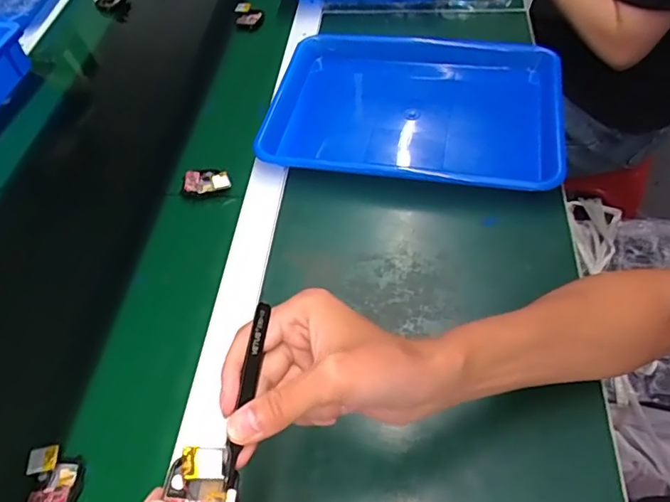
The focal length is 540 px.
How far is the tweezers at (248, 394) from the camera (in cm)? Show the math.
Edges: (265, 302), (226, 489)
True size parallel to the image plane: about 10.9 cm
Apparent size = sqrt((265 - 226)^2 + (489 - 302)^2) = 191 px
Distance from the camera = focal length * true size / apparent size = 540 * 10.9 / 191 = 30.8 cm
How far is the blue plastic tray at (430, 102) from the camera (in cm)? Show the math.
Edges: (270, 104), (565, 135)
True size parallel to the image plane: about 35.1 cm
Apparent size = sqrt((565 - 270)^2 + (135 - 104)^2) = 297 px
Distance from the camera = focal length * true size / apparent size = 540 * 35.1 / 297 = 63.8 cm
